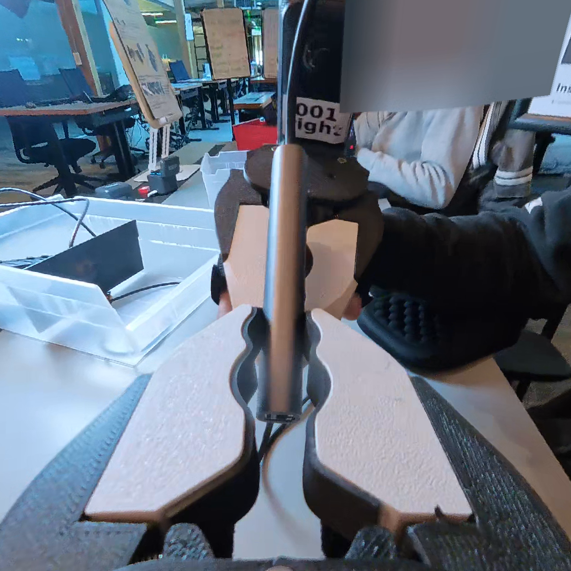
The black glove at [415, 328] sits 39.0 cm from the camera.
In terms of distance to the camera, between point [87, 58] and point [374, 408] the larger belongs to point [87, 58].
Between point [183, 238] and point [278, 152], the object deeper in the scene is point [183, 238].
